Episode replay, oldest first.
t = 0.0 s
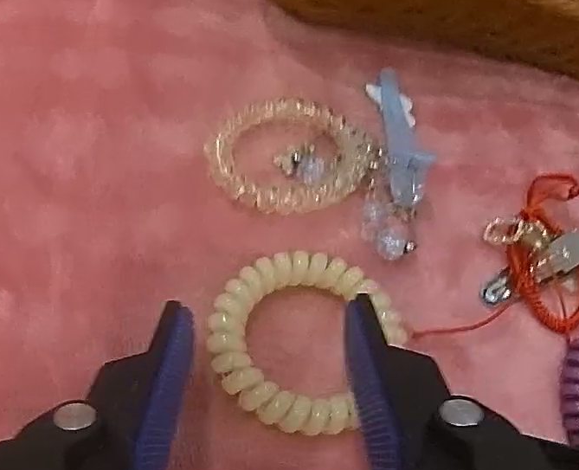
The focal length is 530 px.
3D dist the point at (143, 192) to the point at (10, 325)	5.7 cm.
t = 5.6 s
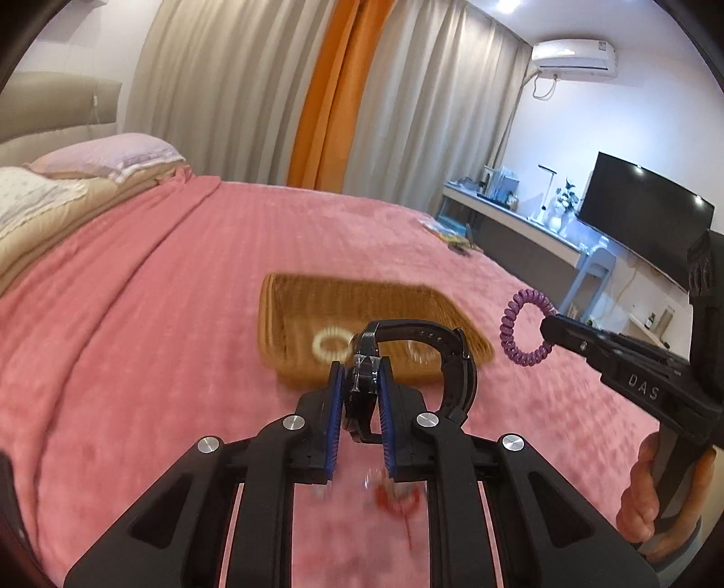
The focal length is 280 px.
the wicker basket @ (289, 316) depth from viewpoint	39.1 cm.
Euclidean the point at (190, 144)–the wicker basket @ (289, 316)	190.0 cm.
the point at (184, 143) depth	144.4 cm.
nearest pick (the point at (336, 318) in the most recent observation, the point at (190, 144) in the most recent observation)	The point at (336, 318) in the most recent observation.
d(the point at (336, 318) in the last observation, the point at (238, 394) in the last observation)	19.3 cm.
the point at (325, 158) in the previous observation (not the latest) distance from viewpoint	18.8 cm.
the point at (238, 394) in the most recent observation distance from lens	26.1 cm.
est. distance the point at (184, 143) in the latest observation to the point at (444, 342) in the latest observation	215.9 cm.
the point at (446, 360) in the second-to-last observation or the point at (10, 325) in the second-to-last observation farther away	The point at (446, 360) in the second-to-last observation.
